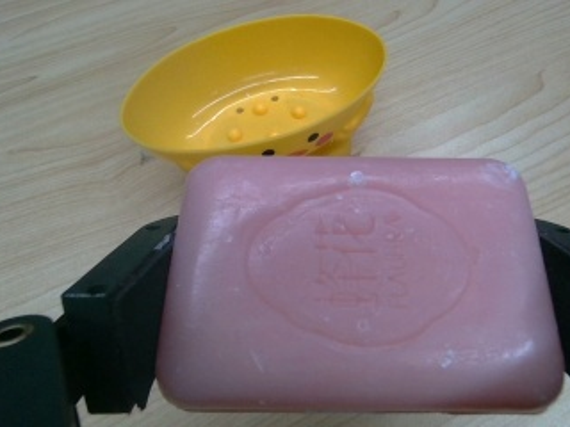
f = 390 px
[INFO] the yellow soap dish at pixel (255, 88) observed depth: 22 cm
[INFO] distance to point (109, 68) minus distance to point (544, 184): 6 cm
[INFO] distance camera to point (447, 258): 7 cm
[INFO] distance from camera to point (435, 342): 7 cm
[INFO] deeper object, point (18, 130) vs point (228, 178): point (18, 130)
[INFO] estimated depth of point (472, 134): 22 cm
